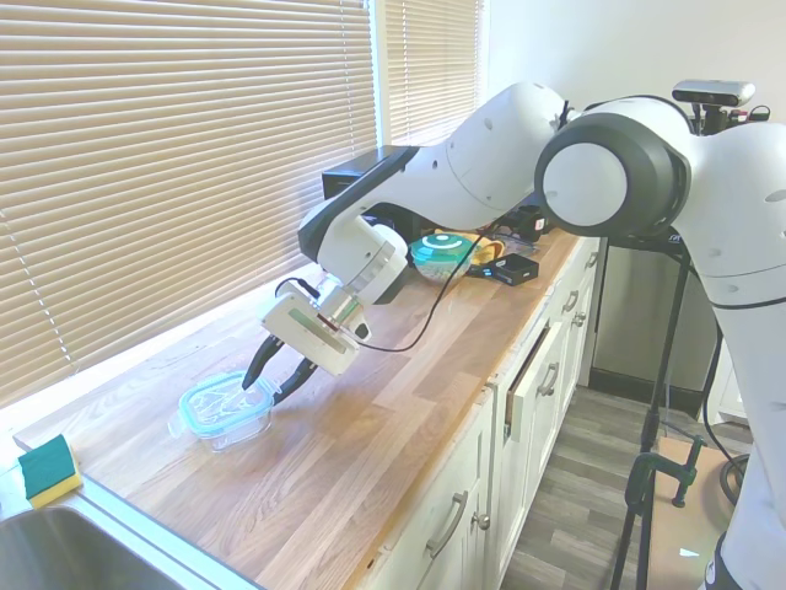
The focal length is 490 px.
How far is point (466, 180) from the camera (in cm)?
53.0
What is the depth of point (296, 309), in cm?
77.7
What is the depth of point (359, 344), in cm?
85.7
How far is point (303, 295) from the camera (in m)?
0.777
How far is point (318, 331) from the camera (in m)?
0.814
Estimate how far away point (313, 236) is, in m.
0.687
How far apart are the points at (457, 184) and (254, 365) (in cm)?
45.3
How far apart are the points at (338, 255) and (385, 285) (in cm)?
8.1
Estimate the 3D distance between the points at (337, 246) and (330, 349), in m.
0.220
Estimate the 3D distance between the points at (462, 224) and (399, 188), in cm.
8.7
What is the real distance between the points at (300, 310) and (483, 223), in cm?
34.6
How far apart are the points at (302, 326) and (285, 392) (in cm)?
12.6
